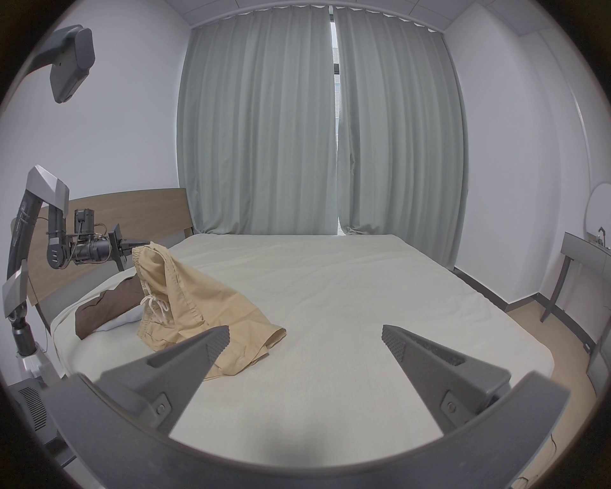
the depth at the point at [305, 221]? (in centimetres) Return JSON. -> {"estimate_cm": 146.6}
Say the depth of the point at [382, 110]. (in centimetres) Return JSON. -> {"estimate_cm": 106.8}
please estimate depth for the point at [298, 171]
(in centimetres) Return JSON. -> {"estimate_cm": 131.5}
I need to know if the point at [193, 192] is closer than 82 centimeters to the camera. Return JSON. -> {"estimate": false}
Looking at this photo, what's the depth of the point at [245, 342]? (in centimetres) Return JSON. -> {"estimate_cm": 35.2}
